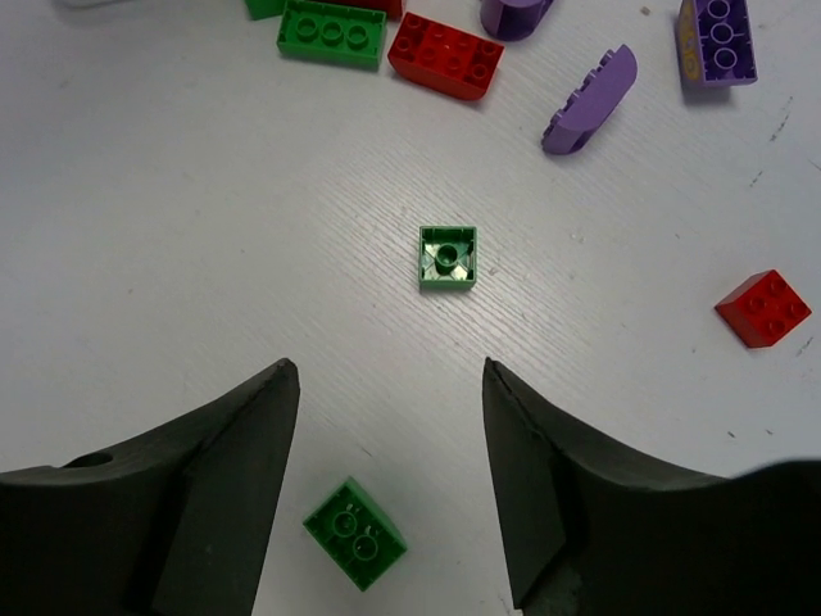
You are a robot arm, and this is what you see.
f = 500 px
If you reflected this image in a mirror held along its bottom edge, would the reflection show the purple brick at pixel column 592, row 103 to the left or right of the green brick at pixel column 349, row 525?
Right.
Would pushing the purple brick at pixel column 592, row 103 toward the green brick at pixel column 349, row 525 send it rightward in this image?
No.
